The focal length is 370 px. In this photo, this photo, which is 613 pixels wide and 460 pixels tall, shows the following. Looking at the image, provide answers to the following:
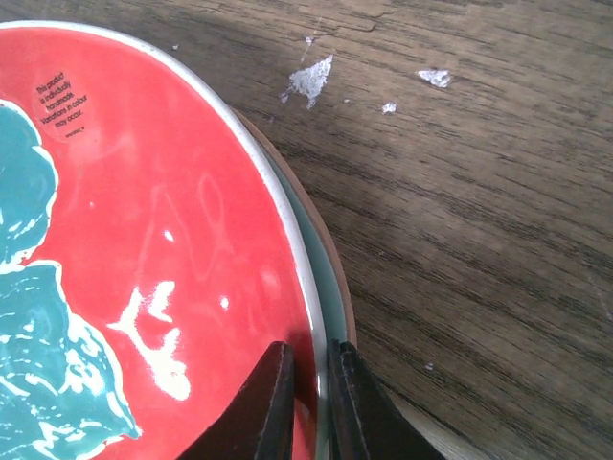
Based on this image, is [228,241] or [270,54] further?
[270,54]

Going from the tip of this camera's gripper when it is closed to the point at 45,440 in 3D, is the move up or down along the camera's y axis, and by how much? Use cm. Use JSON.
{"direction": "down", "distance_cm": 3.8}

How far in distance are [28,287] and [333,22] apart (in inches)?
5.73

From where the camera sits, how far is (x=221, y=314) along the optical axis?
0.361 feet

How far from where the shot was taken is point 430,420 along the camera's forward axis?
0.110 m

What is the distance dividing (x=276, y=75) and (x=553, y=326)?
0.396 feet

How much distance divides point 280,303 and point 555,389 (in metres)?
0.077

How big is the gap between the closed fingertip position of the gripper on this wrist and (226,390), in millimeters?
30

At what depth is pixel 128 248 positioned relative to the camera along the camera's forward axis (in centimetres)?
12.6

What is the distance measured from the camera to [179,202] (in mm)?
117

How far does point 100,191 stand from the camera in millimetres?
131

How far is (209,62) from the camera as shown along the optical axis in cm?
15.1

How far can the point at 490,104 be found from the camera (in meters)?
0.110

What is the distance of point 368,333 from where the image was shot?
0.119 m

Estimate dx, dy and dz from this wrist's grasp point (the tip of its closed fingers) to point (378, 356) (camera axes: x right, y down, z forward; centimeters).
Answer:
(2.2, 0.6, 2.2)

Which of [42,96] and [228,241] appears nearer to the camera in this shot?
[228,241]

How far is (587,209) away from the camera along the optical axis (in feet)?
0.324

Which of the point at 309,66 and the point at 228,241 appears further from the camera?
the point at 309,66

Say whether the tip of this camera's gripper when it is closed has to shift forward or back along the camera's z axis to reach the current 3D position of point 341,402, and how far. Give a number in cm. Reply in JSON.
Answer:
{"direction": "back", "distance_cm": 2.6}

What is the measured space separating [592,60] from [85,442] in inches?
7.63

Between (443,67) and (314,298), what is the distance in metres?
0.084

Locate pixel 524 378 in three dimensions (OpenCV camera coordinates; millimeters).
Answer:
(60, 41, 102)

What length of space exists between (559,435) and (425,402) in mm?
34

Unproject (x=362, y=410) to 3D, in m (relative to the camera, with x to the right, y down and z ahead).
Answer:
(0.010, 0.030, 0.061)

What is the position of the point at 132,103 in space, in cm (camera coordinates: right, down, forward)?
(-5.4, -3.9, 11.6)
